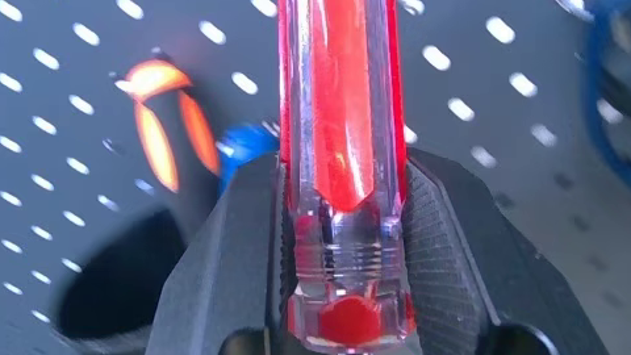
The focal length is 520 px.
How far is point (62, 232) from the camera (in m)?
0.249
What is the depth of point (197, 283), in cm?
6.5
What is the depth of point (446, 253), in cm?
6.9
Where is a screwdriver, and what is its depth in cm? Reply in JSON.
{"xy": [343, 147], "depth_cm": 9.0}
